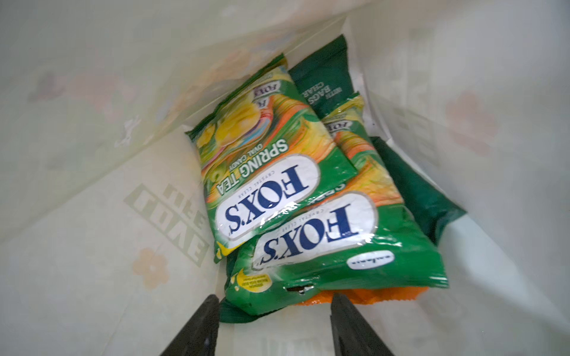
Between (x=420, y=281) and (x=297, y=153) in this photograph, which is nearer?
(x=420, y=281)

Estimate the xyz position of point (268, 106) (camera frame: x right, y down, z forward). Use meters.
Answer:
(-0.006, -0.071, 0.178)

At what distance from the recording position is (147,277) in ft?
0.41

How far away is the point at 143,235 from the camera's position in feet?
0.44

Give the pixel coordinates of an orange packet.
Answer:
(370, 297)

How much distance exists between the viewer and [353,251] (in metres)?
0.12

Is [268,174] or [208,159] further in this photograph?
[208,159]

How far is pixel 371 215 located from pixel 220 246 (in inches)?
4.75

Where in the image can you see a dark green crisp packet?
[416, 191]

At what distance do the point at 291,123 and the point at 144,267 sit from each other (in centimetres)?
14.1

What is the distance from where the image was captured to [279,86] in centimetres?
18.4

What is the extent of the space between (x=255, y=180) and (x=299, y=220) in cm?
5.0

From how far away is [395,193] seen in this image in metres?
0.12

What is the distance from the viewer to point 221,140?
0.640 ft

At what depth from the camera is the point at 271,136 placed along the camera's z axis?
0.553 ft

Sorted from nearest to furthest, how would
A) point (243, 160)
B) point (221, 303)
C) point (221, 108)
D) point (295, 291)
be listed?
point (295, 291) < point (221, 303) < point (243, 160) < point (221, 108)

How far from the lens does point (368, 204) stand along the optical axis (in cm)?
12.2

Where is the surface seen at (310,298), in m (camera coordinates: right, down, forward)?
(0.024, 0.066, 0.131)
